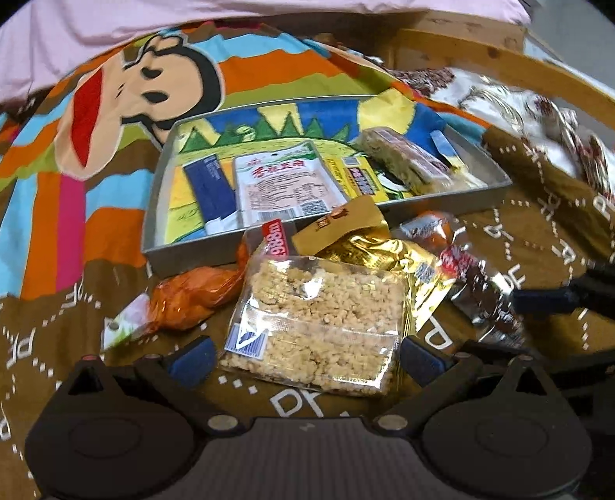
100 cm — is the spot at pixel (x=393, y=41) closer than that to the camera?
Yes.

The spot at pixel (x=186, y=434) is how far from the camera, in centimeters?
Roughly 5.0 cm.

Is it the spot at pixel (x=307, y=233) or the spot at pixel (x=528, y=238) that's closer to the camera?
It's the spot at pixel (x=307, y=233).

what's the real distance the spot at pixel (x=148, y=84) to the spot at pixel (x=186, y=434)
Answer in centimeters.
Roughly 51.6 cm.

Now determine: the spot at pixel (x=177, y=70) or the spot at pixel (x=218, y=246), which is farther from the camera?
The spot at pixel (x=177, y=70), it's more distant.

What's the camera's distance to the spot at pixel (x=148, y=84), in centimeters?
Its depth is about 37.6 cm.

